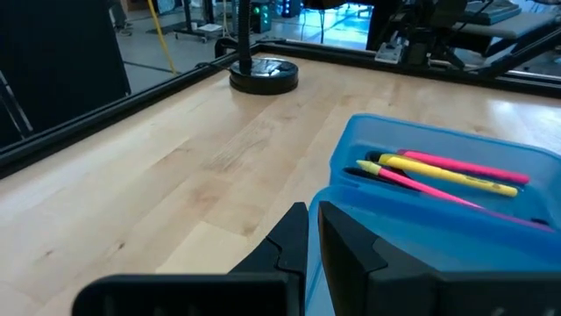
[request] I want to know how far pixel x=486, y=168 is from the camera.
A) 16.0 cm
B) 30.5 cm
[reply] B) 30.5 cm
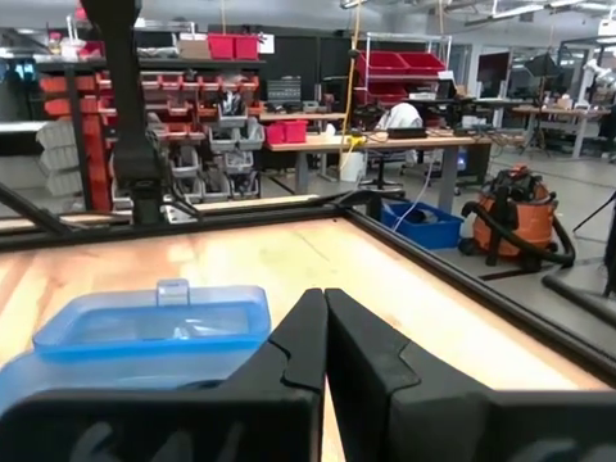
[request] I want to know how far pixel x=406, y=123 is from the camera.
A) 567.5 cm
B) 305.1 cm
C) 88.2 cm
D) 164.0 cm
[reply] B) 305.1 cm
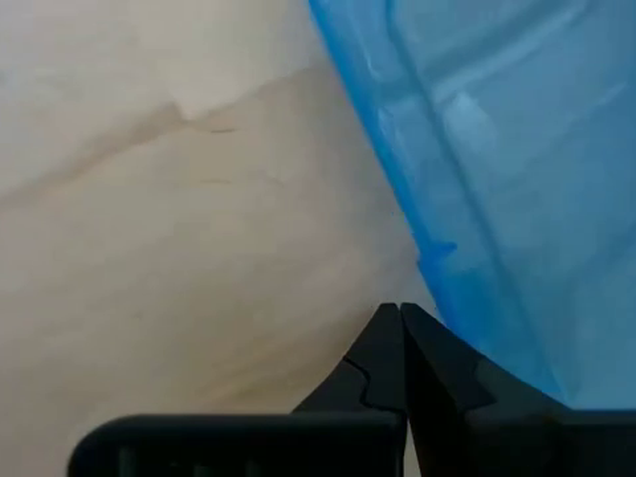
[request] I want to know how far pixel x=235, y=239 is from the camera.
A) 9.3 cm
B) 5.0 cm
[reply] A) 9.3 cm
